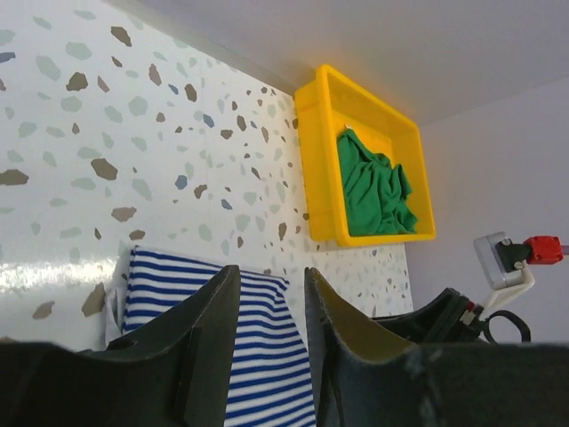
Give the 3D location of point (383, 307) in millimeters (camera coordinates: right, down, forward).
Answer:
(166, 161, 614)

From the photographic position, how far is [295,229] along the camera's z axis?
0.456 m

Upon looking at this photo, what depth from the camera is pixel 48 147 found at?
24.7cm

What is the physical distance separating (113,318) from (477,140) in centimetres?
72.7

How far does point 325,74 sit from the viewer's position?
0.464 meters

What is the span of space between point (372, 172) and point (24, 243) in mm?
478

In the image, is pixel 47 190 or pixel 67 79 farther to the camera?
pixel 67 79

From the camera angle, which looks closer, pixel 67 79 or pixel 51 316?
pixel 51 316

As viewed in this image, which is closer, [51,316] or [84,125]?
[51,316]

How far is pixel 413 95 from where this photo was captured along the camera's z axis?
62.2cm

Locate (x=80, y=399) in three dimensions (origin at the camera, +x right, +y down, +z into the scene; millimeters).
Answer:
(-23, 20, 38)

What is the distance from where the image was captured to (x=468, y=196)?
0.715 metres

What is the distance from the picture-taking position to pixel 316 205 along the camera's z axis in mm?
470

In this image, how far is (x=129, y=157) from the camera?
0.294 metres

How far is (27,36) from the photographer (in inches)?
9.82

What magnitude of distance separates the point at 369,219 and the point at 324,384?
1.600 feet

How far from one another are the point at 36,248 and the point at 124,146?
10.6 centimetres

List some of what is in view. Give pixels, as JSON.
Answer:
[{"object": "red-tipped fitting", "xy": [533, 252]}]
